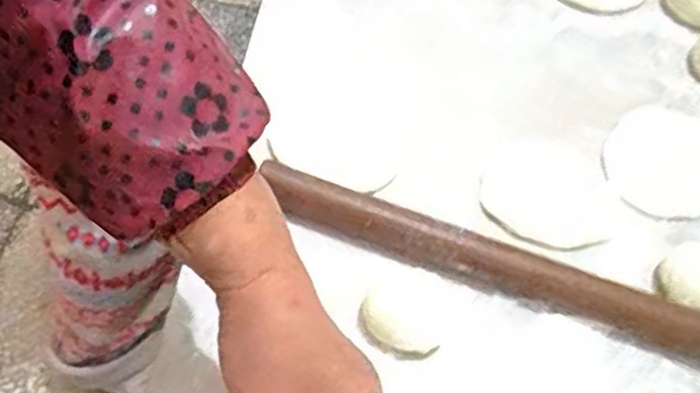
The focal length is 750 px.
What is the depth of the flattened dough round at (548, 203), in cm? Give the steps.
Opposite edges: (478, 198), (614, 198)
Real span ≈ 10.3 cm
Apparent span = 614 - 478 = 136 px
Depth = focal length · real span / apparent span = 750 · 10.3 / 136 = 56.8 cm
